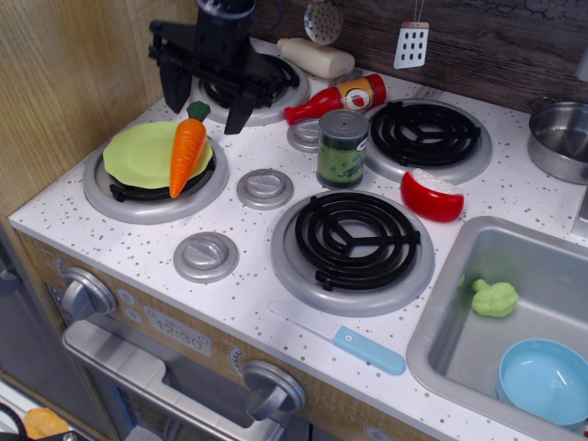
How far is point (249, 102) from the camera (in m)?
0.42
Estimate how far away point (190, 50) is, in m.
0.40
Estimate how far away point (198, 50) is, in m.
0.40
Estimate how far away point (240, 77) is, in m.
0.43
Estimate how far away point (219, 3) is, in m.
0.36
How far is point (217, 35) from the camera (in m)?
0.38
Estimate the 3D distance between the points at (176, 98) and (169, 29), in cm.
6.0
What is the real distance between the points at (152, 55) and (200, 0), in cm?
7.8
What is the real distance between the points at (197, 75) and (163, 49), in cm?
3.2
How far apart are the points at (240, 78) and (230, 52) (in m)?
0.03
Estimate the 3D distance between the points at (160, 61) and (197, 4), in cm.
6.6
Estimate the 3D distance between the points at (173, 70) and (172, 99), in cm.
3.2
